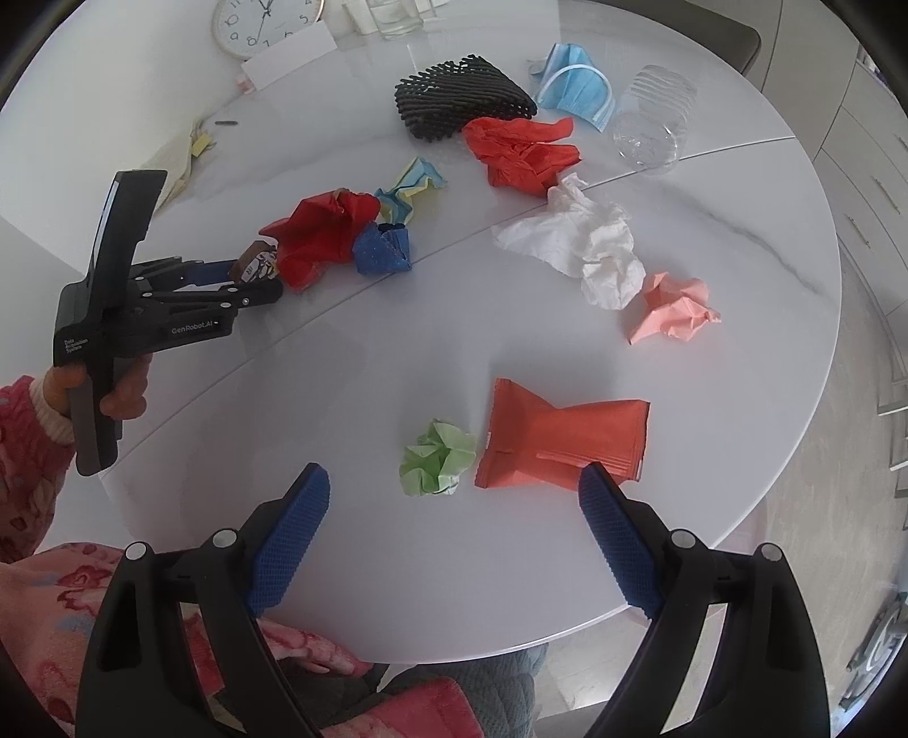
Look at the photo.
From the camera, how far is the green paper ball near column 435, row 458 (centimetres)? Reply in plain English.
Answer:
The green paper ball near column 435, row 458 has a depth from the camera of 16.1 cm.
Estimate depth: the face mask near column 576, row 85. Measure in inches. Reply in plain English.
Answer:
The distance from the camera to the face mask near column 576, row 85 is 8.7 in.
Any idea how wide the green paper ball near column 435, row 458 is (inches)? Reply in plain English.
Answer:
The width across the green paper ball near column 435, row 458 works out to 1.5 in.
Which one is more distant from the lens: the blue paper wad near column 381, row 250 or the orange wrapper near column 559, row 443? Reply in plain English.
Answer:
Measured from the camera, the farther of the blue paper wad near column 381, row 250 and the orange wrapper near column 559, row 443 is the blue paper wad.
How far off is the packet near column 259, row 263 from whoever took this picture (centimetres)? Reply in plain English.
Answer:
The packet near column 259, row 263 sits 23.3 cm from the camera.
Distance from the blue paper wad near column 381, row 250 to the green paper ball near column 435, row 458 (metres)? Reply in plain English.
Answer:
Straight-line distance, the green paper ball near column 435, row 458 to the blue paper wad near column 381, row 250: 0.124 m.
